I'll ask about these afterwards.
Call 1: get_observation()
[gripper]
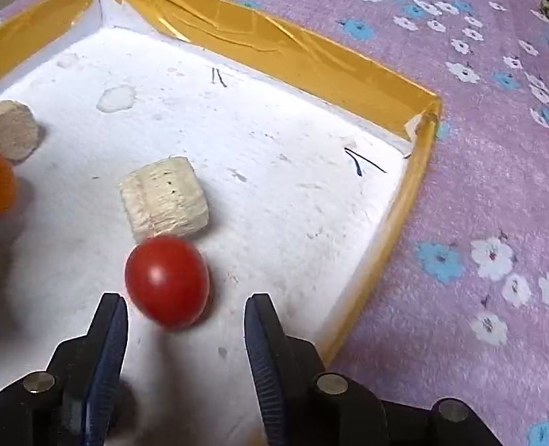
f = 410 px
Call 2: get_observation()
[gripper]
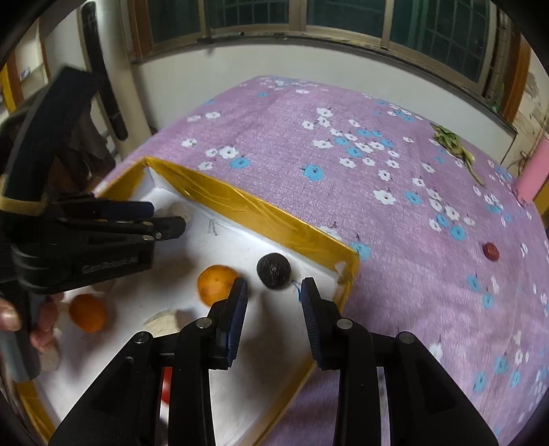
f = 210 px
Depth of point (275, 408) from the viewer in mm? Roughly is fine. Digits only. 89
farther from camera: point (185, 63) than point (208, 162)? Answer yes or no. Yes.
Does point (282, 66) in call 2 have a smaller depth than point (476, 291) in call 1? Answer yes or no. No.
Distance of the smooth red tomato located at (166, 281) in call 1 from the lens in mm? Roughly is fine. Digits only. 128
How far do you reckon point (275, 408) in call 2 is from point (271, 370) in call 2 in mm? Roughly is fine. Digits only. 27
